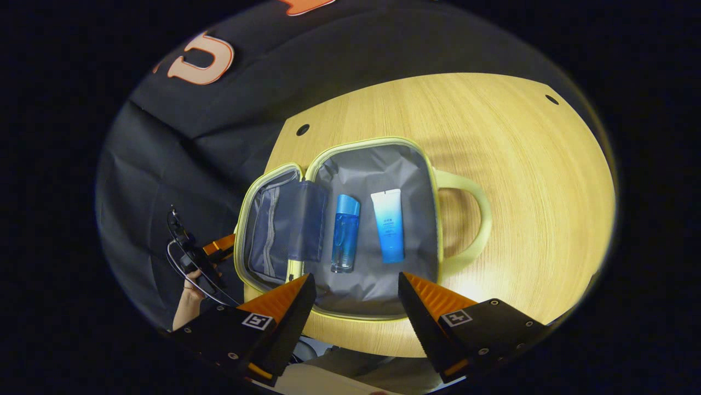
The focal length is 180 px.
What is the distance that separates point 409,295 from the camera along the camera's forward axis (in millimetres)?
111

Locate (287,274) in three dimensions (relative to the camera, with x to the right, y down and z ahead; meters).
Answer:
(-0.106, 0.137, 0.260)

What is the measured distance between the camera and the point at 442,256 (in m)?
0.172

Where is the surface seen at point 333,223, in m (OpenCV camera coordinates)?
(-0.032, 0.044, 0.321)

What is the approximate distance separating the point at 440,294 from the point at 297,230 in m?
0.245

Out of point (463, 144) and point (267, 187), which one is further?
point (267, 187)

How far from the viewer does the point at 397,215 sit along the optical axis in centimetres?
25.6

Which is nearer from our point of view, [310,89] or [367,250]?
[367,250]

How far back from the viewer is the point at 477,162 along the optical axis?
24.2 centimetres

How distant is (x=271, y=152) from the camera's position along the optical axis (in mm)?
564

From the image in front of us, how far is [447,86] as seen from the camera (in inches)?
12.34

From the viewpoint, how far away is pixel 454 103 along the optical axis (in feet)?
0.962

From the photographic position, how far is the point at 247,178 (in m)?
0.635

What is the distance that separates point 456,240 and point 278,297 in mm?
246

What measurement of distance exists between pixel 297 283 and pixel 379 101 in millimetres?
488

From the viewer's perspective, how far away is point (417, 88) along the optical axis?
0.356 m

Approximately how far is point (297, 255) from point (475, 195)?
28.3 cm

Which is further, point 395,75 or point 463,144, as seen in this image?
point 395,75

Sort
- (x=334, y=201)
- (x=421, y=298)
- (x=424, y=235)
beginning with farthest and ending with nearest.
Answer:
(x=334, y=201) → (x=424, y=235) → (x=421, y=298)

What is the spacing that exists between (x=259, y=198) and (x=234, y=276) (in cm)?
44.0

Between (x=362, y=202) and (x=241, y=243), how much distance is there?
1.062 ft

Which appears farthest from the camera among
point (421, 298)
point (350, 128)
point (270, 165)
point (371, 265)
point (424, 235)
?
point (270, 165)

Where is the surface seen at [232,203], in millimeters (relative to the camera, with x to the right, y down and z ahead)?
(-549, 7, 685)
